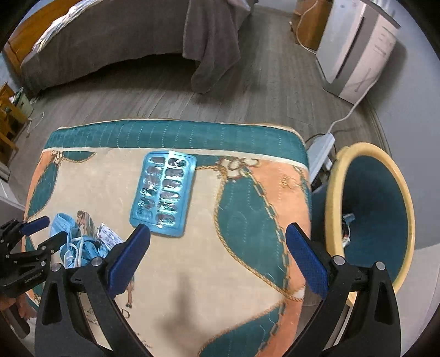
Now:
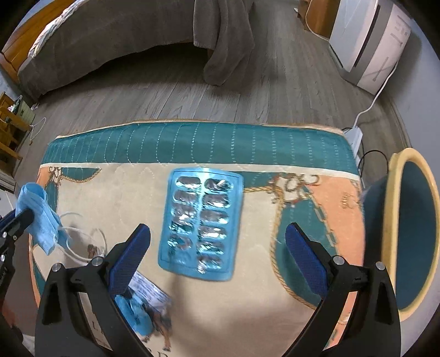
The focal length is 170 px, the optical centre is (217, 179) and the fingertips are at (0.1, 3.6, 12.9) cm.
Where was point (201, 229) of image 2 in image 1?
[162, 193]
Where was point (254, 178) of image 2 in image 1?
[204, 159]
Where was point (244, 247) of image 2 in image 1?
[194, 210]
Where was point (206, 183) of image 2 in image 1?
[169, 161]
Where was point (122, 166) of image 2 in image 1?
[112, 150]
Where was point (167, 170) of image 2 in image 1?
[144, 153]
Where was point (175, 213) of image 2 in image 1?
[145, 182]
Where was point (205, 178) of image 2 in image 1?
[168, 158]
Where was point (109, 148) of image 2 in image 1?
[104, 137]
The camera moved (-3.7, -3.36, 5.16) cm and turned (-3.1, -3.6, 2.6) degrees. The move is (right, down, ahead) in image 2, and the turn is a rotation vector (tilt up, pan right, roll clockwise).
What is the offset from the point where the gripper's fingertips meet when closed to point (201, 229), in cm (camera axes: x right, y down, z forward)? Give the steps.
Same point in image 1: (162, 193)
Lens distortion: small
With the camera's turn undone = (162, 193) rotated by (3.1, 3.6, -2.6) degrees = (174, 186)
Disparity in y = 186 − 229 = -43 px
Pixels from centre = 186 − 179 = 7 px
Depth = (focal length × move down − pixels from centre × move ahead) ÷ disparity = (170 × (-3.36) − 7 × 5.16) ÷ (-43) = (-571.2 − 36.12) ÷ (-43) = -607.32 ÷ (-43) = 14.1 cm
Right of the camera ≈ -1.4 cm
Down from the camera ≈ 4.3 cm
From the fingertips = (right, down, depth) − fingertips = (-1.4, 4.3, 14.1) − (0.1, 3.6, 12.9) = (-1.5, 0.7, 1.2) cm
Would closing now pinch that exact spot? maybe
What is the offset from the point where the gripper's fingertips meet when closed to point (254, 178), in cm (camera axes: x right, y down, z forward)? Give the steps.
Same point in image 1: (204, 159)
Lens distortion: small
With the camera's turn undone = (204, 159) rotated by (3.1, 3.6, -2.6) degrees = (214, 150)
Disparity in x = 214 − 254 = -40 px
Pixels from centre = 214 − 217 = -3 px
Depth = (focal length × move right − pixels from centre × move ahead) ÷ disparity = (170 × (-3.7) − (-3) × 5.16) ÷ (-40) = (-629 − (-15.48)) ÷ (-40) = -613.52 ÷ (-40) = 15.3 cm
Right of the camera = (x − centre x) × depth ÷ focal length = (254 − 217) × 15.3 ÷ 170 = 3.3 cm
Down from the camera = (y − centre y) × depth ÷ focal length = (178 − 179) × 15.3 ÷ 170 = -0.1 cm
From the fingertips = (right, down, depth) − fingertips = (3.3, -0.1, 15.3) − (0.1, 3.6, 12.9) = (3.2, -3.7, 2.4) cm
Would closing now pinch that exact spot? no
